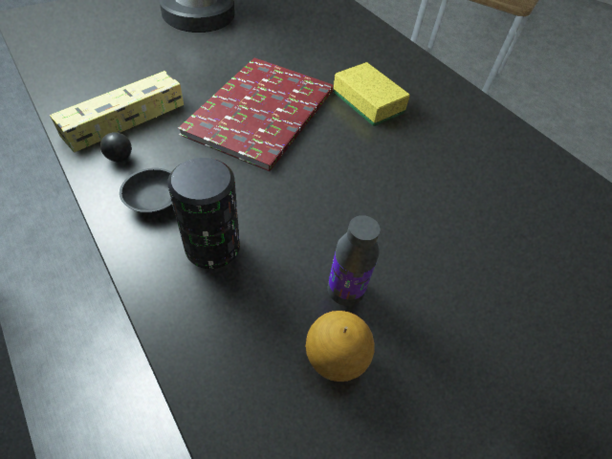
<question>Find the distance between pixel (x=368, y=112) and the camera.
(A) 134 cm (B) 68 cm (C) 35 cm (D) 18 cm</question>
<answer>(B) 68 cm</answer>
<question>Find the distance between the bottle seen at (x=354, y=261) and the camera.
(A) 20 cm (B) 42 cm</question>
<answer>(B) 42 cm</answer>
<question>Find the distance between the ball seen at (x=116, y=146) and the camera.
(A) 81 cm (B) 116 cm (C) 57 cm (D) 40 cm</question>
<answer>(C) 57 cm</answer>
<question>Find the distance between the box seen at (x=118, y=110) and the camera.
(A) 61 cm (B) 41 cm</question>
<answer>(A) 61 cm</answer>
<question>Find the distance between pixel (x=78, y=399) and the camera.
(A) 109 cm (B) 372 cm (C) 201 cm</question>
<answer>(A) 109 cm</answer>
<question>Find the distance between the book seen at (x=257, y=113) and the camera.
(A) 295 cm (B) 621 cm (C) 140 cm (D) 67 cm</question>
<answer>(D) 67 cm</answer>
